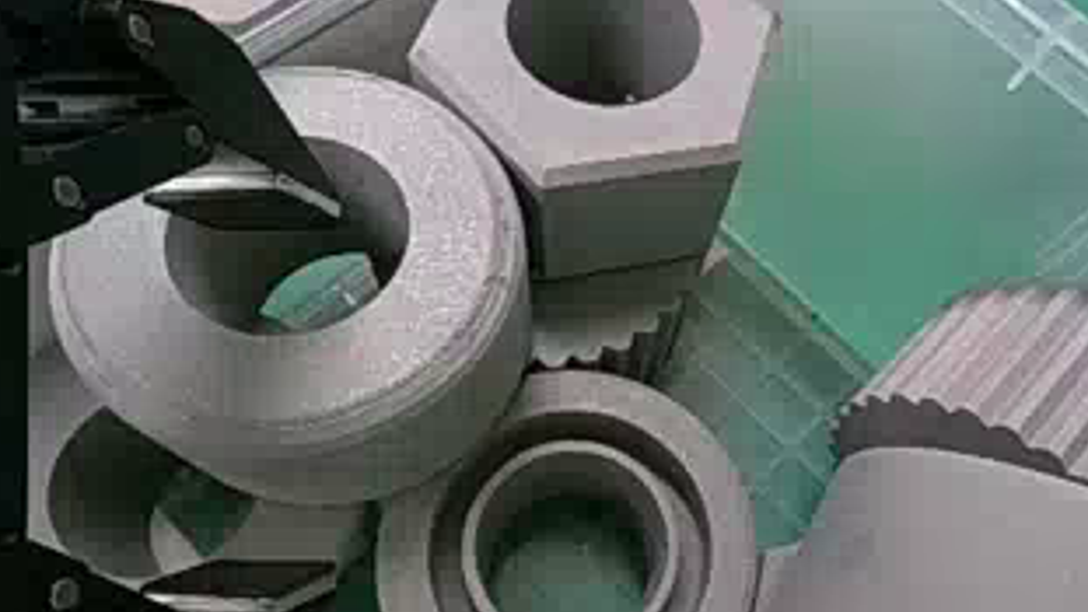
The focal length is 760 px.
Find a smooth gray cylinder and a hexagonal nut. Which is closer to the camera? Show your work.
Smooth gray cylinder: at (330, 414), depth ≈ 15.2 cm
Hexagonal nut: at (592, 64), depth ≈ 23.3 cm
Depths: 15.2 < 23.3
Answer: smooth gray cylinder
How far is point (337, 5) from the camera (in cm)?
19.9
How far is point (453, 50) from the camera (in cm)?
18.5
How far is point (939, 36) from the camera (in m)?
0.179
